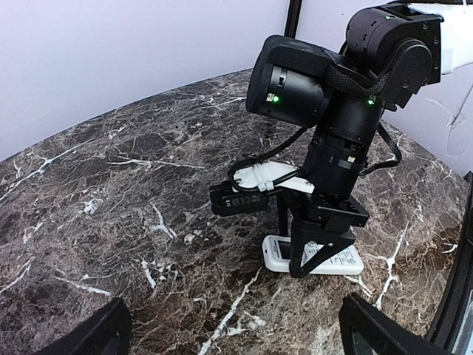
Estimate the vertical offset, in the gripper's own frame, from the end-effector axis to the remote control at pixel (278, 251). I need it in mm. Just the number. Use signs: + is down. 98
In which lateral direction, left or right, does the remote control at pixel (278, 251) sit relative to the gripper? right
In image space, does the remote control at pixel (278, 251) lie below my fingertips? no
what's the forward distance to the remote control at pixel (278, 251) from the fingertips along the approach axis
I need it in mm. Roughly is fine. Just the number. 154
